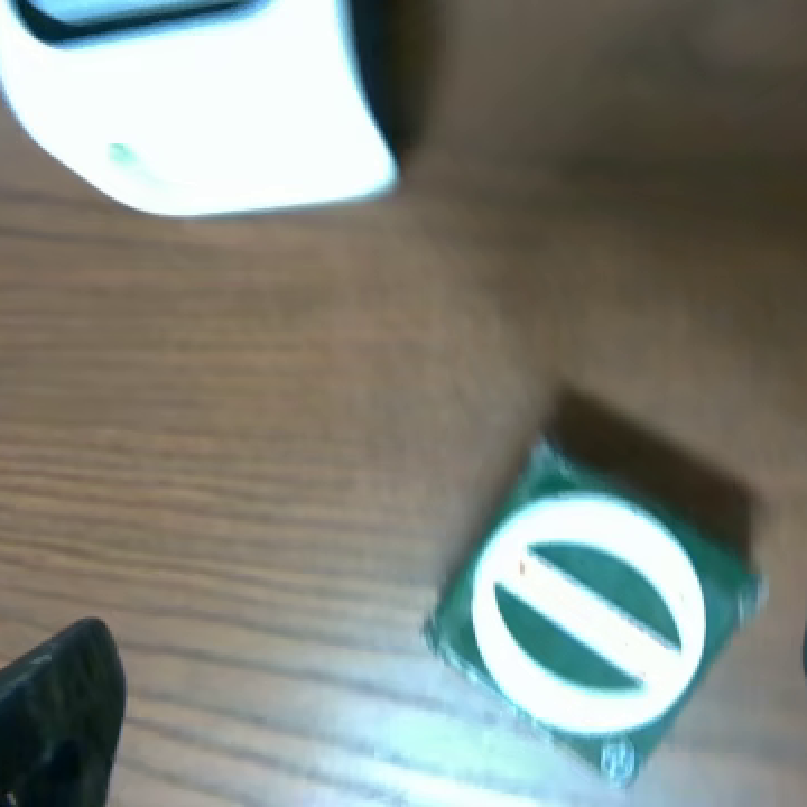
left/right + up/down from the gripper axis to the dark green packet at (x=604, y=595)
Right 4.0 cm / down 4.5 cm

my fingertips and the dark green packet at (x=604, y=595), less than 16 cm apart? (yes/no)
Yes

